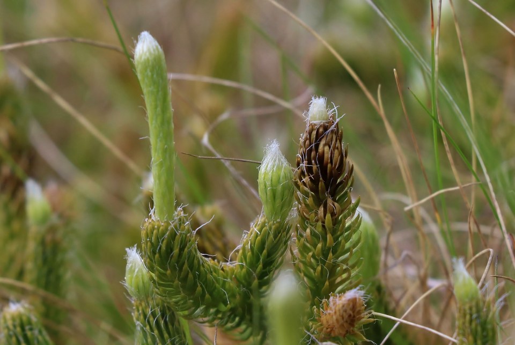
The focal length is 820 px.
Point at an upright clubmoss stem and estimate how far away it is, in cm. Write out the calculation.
Location: (158, 121)
Edges: (145, 31), (168, 218)
Apparent span = sqrt((168 - 145)**2 + (218 - 31)**2) = 188 px
Physical span ~ 3.0 cm
Distance from the camera = focal length * physical span / apparent span = 820 * 3.0 / 188 = 13.1 cm
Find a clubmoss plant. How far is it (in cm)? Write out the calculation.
Location: (177, 234)
Edges: (140, 36), (248, 337)
Apparent span = sqrt((248 - 140)**2 + (337 - 36)**2) = 320 px
Physical span ~ 5.3 cm
Distance from the camera = focal length * physical span / apparent span = 820 * 5.3 / 320 = 13.6 cm
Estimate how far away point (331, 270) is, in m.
0.138
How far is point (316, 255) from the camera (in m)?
0.135
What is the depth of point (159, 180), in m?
0.133
